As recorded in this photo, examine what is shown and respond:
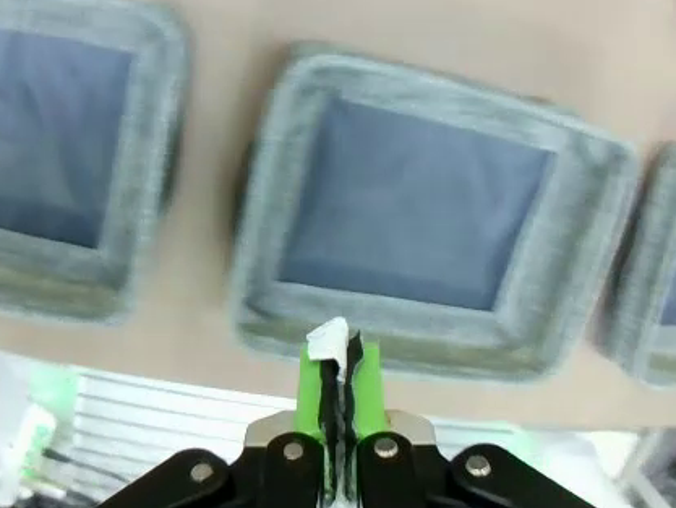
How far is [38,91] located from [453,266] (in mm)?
371

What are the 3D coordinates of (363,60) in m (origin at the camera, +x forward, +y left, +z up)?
(0.350, -0.017, 0.119)

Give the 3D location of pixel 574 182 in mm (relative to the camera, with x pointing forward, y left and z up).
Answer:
(476, -204, 60)

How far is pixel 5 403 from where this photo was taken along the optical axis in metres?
0.593

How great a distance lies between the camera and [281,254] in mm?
473

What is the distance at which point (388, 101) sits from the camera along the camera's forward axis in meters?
0.438

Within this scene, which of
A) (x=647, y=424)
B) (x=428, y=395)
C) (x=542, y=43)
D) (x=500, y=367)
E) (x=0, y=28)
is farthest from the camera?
(x=647, y=424)

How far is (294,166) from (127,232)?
142 mm

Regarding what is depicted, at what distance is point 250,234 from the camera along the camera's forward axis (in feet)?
1.259

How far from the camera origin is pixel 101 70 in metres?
0.397

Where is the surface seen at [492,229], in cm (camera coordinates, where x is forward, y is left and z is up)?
(49.7, -13.4, 2.0)

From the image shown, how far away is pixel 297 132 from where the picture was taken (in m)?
0.433

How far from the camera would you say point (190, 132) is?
43.1cm

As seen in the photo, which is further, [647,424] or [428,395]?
[647,424]

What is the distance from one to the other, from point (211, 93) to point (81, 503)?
584mm

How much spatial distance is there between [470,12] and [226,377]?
37.5cm

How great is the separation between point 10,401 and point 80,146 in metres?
0.366

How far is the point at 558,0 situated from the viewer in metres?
0.436

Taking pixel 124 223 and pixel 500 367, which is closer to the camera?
pixel 124 223

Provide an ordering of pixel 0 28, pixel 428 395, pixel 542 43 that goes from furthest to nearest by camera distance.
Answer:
pixel 428 395, pixel 542 43, pixel 0 28

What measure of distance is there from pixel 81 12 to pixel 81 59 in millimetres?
36

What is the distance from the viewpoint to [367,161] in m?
0.455

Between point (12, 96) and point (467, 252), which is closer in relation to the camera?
point (12, 96)
